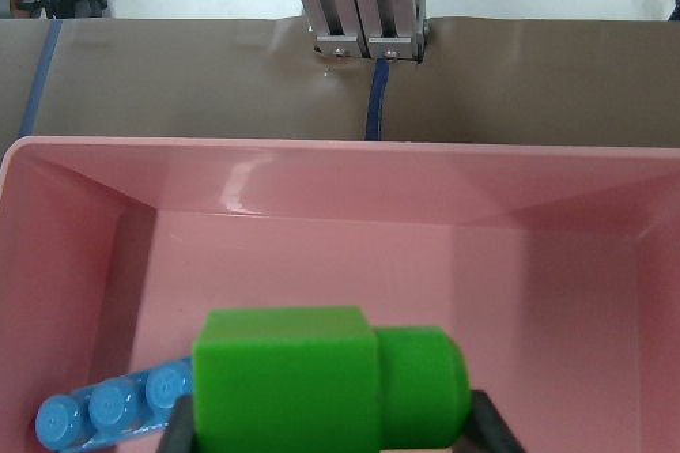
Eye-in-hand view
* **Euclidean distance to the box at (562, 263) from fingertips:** 22.2 centimetres
